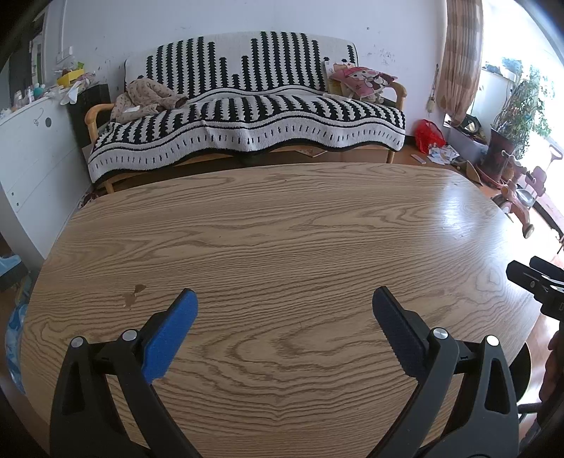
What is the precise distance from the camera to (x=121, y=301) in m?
0.217

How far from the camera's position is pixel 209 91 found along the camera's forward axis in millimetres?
1054

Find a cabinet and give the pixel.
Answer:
(32,148)

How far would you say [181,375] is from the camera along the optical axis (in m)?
0.165

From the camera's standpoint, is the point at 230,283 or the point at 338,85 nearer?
the point at 230,283

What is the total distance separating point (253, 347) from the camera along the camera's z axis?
0.645 feet

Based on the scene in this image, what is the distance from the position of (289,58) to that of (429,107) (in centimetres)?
167.2

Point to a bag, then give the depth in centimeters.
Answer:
[428,136], 172.7 centimeters

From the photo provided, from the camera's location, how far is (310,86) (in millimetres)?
1185

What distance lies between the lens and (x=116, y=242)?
0.291 meters

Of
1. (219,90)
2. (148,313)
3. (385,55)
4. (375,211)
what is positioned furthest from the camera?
(385,55)

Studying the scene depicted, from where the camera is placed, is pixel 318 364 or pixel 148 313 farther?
pixel 148 313

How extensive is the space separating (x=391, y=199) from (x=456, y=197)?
23.4 centimetres

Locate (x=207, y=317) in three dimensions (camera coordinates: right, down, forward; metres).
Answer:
(-0.084, 0.100, 0.217)

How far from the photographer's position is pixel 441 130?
6.232 ft

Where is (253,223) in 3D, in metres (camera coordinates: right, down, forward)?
(-0.045, -0.007, 0.330)

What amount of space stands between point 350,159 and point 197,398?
1216mm

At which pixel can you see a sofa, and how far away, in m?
(247, 106), 0.826 m

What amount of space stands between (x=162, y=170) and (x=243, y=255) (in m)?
0.797

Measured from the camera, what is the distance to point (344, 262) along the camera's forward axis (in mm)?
280
